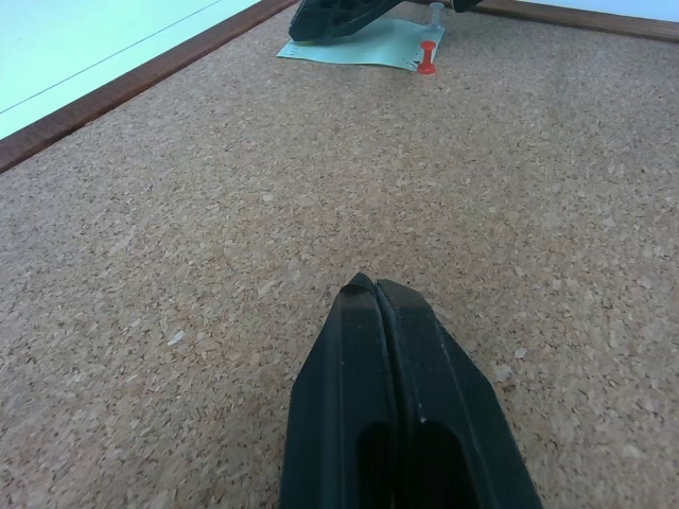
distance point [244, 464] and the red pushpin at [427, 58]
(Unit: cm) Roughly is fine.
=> 17 centimeters
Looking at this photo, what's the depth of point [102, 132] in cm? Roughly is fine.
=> 17 centimeters
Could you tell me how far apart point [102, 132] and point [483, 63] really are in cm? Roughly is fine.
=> 17 centimeters
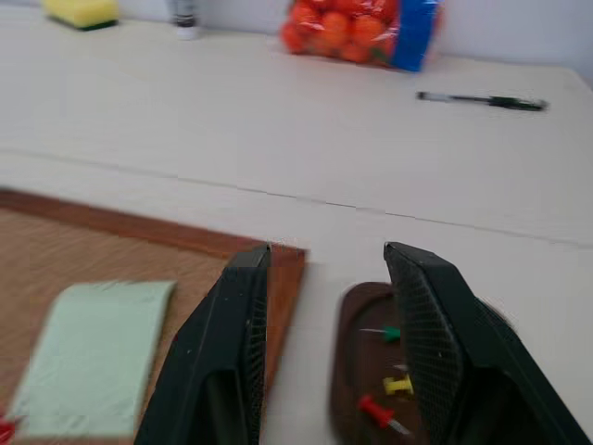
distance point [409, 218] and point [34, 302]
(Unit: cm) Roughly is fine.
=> 23 centimeters
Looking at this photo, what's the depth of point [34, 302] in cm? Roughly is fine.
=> 18 centimeters
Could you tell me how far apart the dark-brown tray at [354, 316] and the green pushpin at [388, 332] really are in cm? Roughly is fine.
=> 2 centimeters
